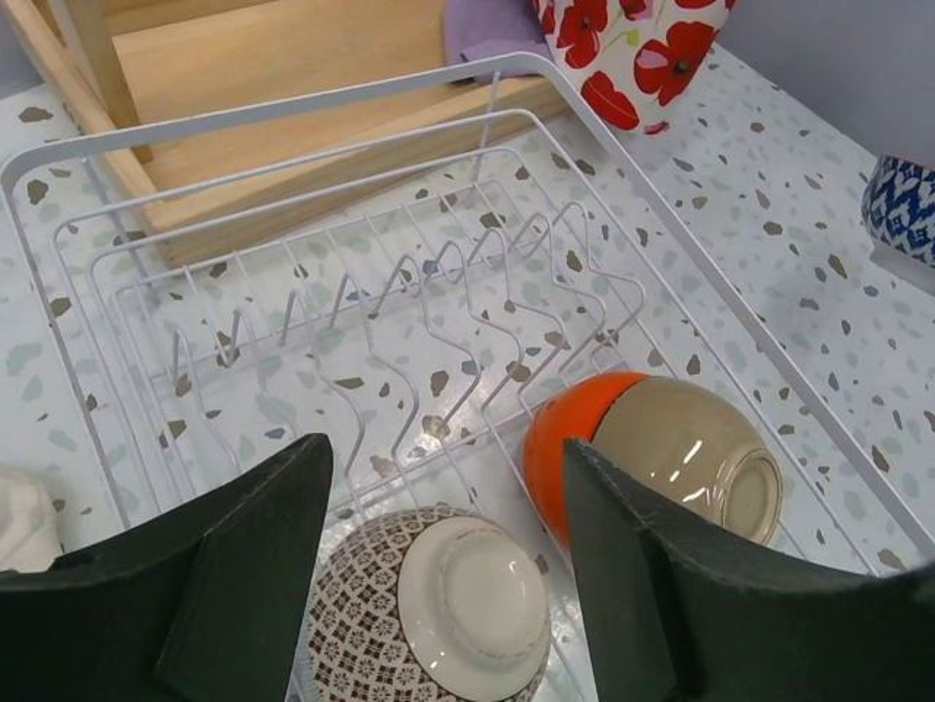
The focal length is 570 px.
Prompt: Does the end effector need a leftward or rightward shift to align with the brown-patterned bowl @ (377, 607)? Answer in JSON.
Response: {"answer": "left"}

